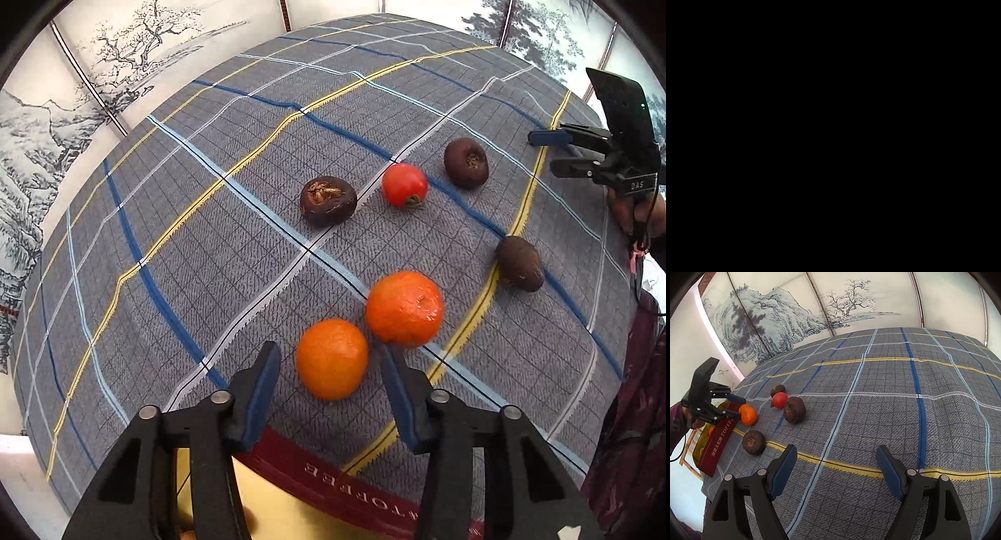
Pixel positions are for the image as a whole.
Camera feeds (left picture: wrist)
<question>Where along the depth axis is the orange at (x=331, y=359), counting from the camera? (Unit: cm) A rough figure will do.</question>
<answer>Around 11 centimeters.</answer>
<question>What's the depth to the spot at pixel (x=260, y=85)? (Unit: cm) A rough figure will do.</question>
<answer>I'd say 25 centimeters.</answer>
<question>Give me the depth of the spot at pixel (x=362, y=74). (Unit: cm) A rough figure will do.</question>
<answer>I'd estimate 24 centimeters.</answer>
